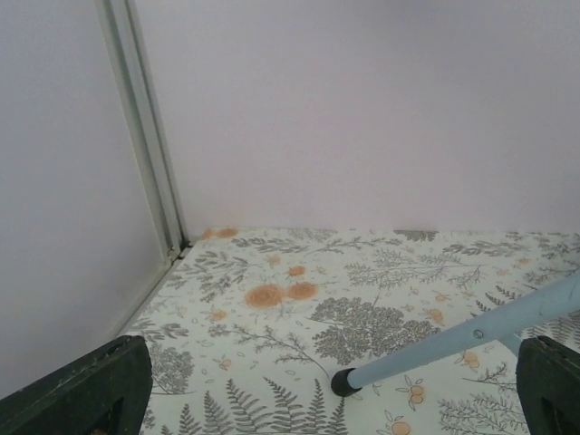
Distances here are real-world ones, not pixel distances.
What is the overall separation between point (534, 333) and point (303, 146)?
0.328 metres

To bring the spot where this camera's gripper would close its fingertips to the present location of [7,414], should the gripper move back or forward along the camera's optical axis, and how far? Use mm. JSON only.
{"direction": "back", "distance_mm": 31}

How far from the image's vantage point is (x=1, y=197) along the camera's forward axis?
0.334 meters

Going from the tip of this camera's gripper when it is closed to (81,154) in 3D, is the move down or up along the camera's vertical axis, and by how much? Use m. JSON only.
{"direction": "up", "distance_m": 0.098}

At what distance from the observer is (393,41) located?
42.3 cm

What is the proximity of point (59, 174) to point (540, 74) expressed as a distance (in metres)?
0.509

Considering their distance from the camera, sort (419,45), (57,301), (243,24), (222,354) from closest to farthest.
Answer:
(222,354) < (57,301) < (419,45) < (243,24)

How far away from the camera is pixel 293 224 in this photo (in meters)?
0.558

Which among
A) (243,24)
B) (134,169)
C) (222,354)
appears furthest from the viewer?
(134,169)

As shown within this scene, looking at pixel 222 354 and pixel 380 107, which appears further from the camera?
pixel 380 107

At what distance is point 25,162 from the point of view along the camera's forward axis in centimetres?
35.4

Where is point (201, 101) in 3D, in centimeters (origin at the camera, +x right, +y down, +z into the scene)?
(-10.9, -14.5, 49.9)

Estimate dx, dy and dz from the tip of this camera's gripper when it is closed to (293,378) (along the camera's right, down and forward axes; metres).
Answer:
(-0.008, 0.099, 0.232)

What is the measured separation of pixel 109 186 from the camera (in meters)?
0.464

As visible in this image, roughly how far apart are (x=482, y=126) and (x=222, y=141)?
1.064 feet

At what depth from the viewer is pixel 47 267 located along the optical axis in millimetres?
378

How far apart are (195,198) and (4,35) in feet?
0.916

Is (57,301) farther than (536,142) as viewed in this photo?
No

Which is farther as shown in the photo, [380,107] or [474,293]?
[380,107]

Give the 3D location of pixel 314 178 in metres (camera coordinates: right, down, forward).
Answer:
(0.034, -0.052, 0.518)

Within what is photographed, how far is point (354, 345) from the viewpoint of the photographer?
0.350 m

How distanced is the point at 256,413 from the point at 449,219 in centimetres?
34.8

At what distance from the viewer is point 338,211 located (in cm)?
53.4

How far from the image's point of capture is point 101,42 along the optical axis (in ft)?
1.464

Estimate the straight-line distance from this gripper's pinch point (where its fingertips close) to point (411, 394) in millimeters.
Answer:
244

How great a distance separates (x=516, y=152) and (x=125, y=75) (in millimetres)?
475

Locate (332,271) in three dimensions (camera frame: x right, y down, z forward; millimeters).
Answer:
(50, 63, 457)
